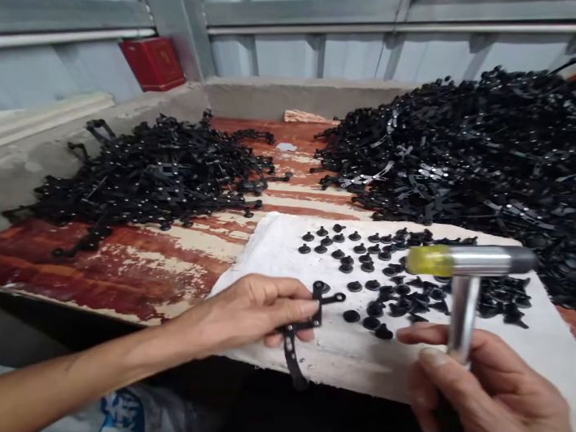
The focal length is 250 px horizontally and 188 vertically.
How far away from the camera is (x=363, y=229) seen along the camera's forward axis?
0.359 metres

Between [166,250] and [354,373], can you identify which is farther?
[166,250]

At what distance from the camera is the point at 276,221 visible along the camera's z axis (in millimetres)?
375

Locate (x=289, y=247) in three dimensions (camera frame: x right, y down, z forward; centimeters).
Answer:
(0.2, 5.7, 33.2)

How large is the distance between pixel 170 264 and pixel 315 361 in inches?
9.29

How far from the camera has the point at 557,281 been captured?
0.290 m

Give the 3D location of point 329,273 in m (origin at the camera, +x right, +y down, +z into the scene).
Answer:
(0.049, 0.091, 0.292)

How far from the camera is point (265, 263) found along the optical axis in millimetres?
309

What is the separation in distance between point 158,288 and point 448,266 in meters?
0.307

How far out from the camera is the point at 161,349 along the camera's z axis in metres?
0.145

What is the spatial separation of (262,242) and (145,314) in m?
0.177

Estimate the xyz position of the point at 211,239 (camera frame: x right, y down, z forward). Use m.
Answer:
(-0.115, 0.049, 0.372)

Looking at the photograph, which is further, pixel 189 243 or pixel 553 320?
pixel 189 243

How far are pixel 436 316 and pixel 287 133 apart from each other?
2.228ft

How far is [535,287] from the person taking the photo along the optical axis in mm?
269

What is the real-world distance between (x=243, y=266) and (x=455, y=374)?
23.3 cm

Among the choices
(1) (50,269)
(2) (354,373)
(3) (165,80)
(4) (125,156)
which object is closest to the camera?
(2) (354,373)

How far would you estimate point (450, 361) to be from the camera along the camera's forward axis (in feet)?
0.479

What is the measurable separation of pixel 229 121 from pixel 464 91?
60.0 cm

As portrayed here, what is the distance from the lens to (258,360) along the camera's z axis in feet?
0.740

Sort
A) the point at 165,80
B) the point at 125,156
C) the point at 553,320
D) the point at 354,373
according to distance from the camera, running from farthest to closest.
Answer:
the point at 165,80
the point at 125,156
the point at 553,320
the point at 354,373

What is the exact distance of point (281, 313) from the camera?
0.589 ft

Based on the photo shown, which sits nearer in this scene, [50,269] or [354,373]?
[354,373]
